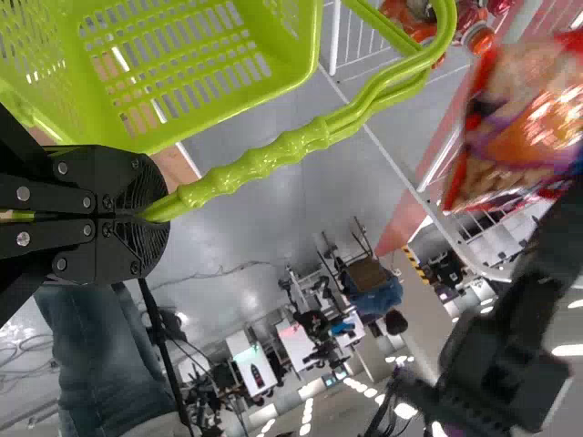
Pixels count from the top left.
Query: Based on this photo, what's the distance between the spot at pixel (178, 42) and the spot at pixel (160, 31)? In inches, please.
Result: About 0.8 inches.
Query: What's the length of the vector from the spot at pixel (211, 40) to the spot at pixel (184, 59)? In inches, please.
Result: About 1.3 inches.
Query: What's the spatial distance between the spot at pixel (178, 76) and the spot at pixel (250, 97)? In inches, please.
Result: About 3.1 inches.
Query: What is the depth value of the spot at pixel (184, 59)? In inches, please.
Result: About 13.9 inches.
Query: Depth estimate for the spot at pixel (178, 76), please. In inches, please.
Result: About 13.9 inches.
